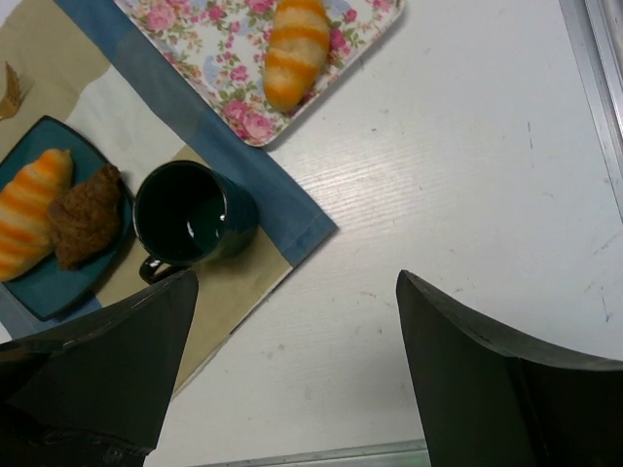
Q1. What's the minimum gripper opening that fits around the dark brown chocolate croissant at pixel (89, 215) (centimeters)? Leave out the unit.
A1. 8.6

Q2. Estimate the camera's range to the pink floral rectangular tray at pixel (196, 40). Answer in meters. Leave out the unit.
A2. 0.418

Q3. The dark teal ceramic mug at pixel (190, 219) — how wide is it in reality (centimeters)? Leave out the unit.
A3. 10.3

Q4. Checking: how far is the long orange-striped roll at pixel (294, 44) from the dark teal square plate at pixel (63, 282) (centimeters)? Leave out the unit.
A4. 35.4

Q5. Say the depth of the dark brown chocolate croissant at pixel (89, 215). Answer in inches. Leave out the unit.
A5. 14.8

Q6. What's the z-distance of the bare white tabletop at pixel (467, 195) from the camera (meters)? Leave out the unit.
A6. 0.359

